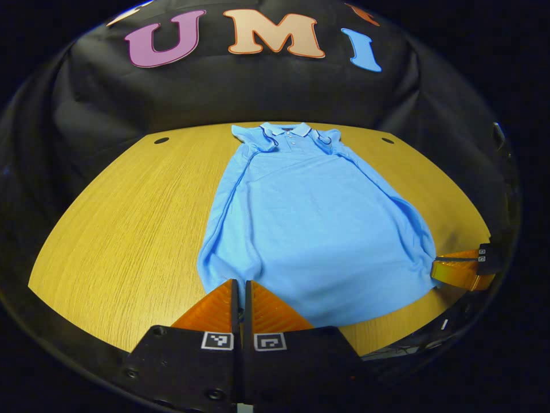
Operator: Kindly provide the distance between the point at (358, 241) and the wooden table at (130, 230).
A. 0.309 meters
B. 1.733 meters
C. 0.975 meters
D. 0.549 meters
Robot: A
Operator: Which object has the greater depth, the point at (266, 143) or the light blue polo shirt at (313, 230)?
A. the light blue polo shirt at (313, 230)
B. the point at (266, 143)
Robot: B
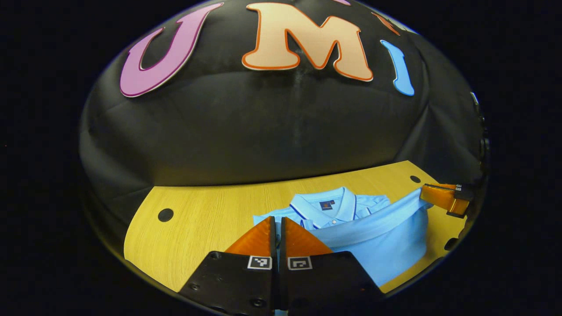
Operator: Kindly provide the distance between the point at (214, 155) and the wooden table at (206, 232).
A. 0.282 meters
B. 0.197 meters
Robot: B
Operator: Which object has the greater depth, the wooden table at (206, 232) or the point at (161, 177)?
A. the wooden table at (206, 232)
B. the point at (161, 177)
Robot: B
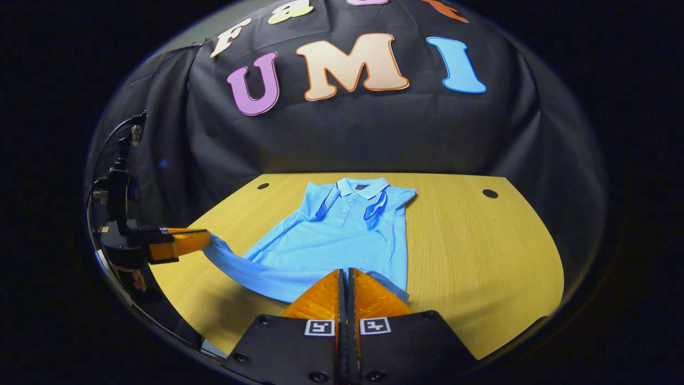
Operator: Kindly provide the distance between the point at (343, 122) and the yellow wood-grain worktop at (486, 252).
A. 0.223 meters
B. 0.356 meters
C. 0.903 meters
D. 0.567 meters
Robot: D
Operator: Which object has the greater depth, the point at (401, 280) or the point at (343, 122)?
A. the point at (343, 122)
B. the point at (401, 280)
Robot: A
